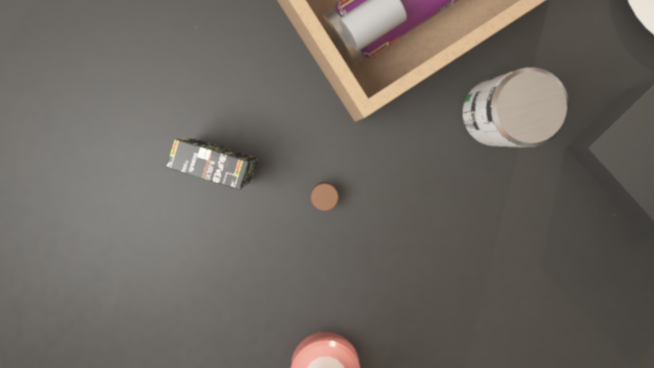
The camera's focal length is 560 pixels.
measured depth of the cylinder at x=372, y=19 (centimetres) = 51
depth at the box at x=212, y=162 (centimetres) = 53
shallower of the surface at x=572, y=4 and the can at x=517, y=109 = can at x=517, y=109
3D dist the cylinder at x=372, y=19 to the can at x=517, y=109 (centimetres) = 16
